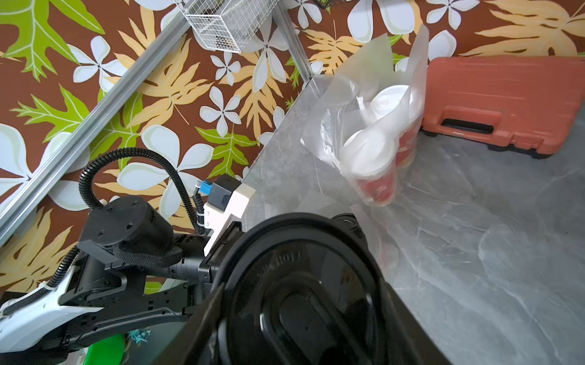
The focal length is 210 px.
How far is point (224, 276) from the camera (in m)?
0.098
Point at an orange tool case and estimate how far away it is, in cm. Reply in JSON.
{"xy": [506, 102], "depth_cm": 39.5}
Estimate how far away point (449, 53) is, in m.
0.519
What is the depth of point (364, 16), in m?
0.568
